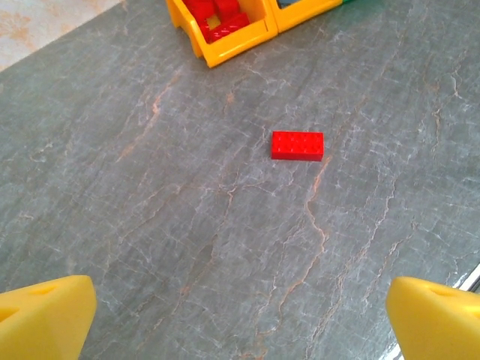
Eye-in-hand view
The small red studded plastic brick seen at (290, 145) less wide than 8 cm?
Yes.
Please report the distance between the lens and the small red studded plastic brick seen at (290, 145).
36.6 cm.
Figure out the length of the small red studded plastic brick seen at (290, 145).
6.2 cm.
